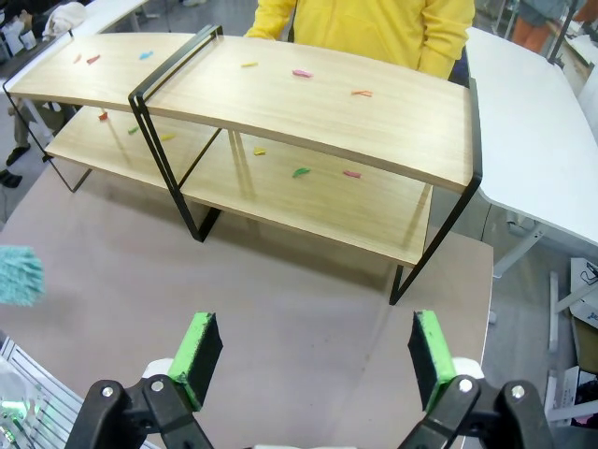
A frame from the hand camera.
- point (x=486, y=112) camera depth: 0.894m
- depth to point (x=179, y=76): 0.413m
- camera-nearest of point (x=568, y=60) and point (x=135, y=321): point (x=135, y=321)
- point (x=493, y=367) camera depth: 1.191m
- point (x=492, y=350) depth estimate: 1.228m
